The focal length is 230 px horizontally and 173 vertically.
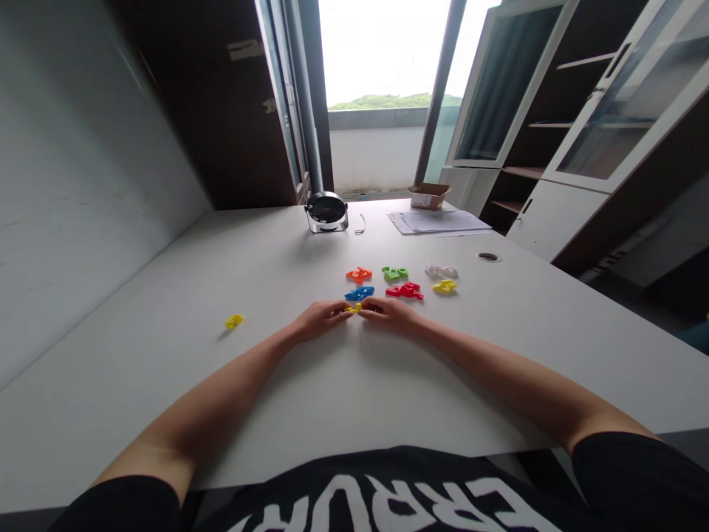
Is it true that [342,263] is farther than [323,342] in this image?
Yes

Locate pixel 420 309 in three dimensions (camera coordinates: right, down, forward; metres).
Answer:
(0.148, 0.130, 0.533)

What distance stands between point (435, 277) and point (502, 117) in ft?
6.231

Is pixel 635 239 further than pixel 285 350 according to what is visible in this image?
Yes

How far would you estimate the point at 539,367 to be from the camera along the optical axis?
12.71 inches

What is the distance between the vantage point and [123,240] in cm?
62.1

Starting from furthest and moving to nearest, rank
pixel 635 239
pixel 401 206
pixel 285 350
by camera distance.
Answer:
pixel 635 239 → pixel 401 206 → pixel 285 350

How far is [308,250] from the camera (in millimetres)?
767

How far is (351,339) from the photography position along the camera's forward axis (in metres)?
0.449

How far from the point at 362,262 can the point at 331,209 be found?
294mm

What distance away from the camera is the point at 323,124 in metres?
1.680

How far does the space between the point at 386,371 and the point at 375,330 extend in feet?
0.316

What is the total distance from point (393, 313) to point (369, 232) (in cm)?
51.8

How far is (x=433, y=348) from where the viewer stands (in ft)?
1.334

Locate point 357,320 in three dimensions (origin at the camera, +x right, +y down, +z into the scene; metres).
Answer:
(0.006, 0.153, 0.491)

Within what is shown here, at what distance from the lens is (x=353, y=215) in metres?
1.016

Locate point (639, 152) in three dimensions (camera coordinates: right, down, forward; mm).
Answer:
(1287, -680, 1109)

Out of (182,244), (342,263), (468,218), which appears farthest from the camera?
(468,218)

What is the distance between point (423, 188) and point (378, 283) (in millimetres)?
735

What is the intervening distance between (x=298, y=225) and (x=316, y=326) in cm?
62.6

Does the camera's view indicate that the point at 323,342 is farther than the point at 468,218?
No

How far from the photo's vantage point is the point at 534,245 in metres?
1.686

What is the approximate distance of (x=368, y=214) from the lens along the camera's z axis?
1.008 metres
